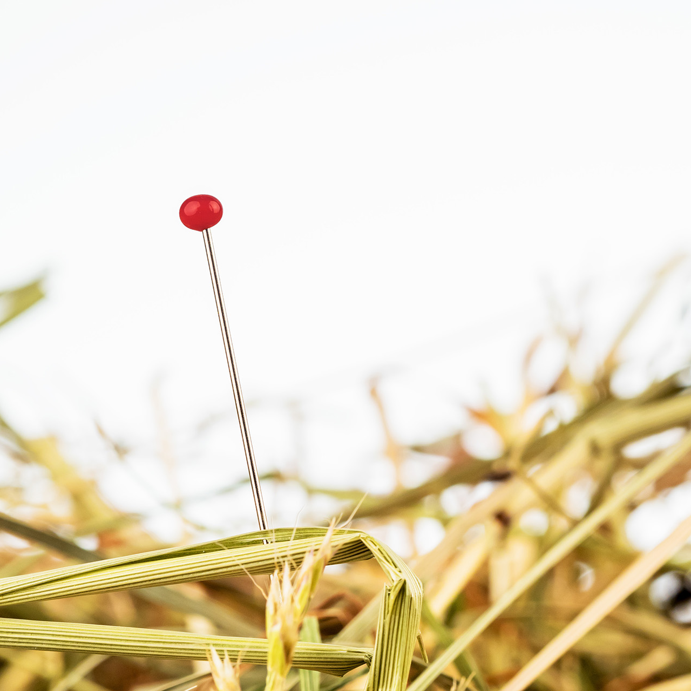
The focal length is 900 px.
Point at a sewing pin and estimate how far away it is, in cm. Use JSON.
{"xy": [201, 223], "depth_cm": 8.0}
